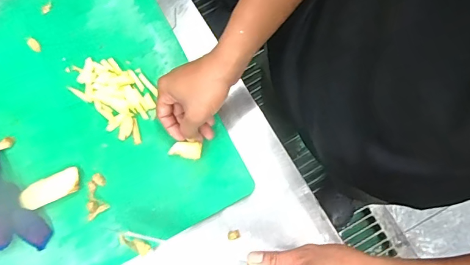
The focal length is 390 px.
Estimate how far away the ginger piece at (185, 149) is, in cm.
45.7
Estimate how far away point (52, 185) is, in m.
0.458
